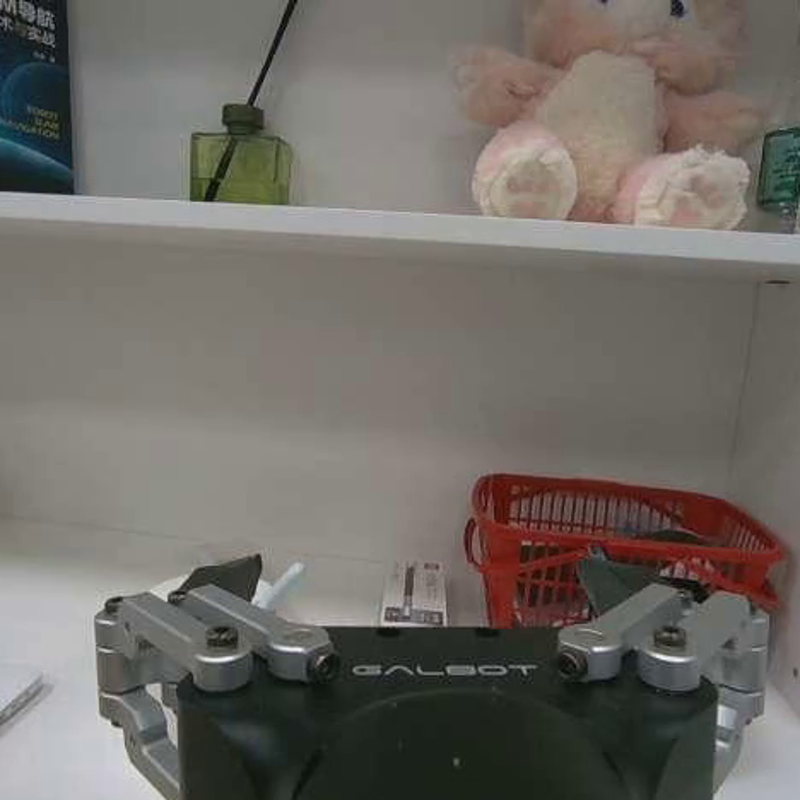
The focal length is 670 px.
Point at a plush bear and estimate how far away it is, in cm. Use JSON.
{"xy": [619, 127], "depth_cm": 52.0}
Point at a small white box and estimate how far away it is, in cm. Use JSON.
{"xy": [414, 599], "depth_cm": 60.5}
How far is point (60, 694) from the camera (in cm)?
46.3
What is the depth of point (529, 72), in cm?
55.7
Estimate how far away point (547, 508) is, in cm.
69.4
